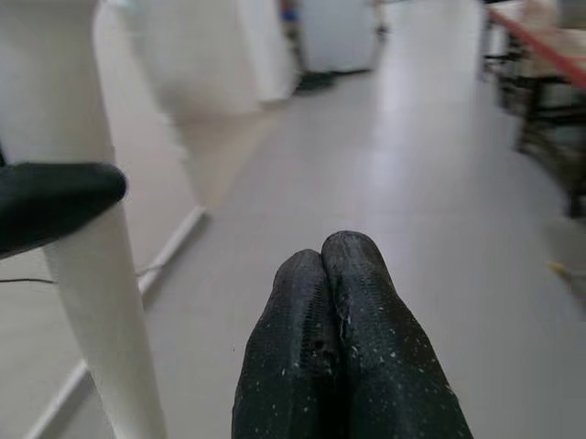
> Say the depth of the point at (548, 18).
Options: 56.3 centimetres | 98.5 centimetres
98.5 centimetres
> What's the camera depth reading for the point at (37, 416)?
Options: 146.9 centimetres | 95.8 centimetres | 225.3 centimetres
95.8 centimetres
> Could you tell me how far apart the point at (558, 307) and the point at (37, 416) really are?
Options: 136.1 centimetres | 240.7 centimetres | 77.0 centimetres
136.1 centimetres
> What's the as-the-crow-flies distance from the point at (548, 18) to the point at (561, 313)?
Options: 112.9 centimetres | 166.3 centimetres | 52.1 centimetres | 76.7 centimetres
76.7 centimetres
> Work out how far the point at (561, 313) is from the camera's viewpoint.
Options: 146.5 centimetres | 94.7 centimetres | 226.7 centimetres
94.7 centimetres
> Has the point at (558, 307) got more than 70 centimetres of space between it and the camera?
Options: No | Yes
Yes
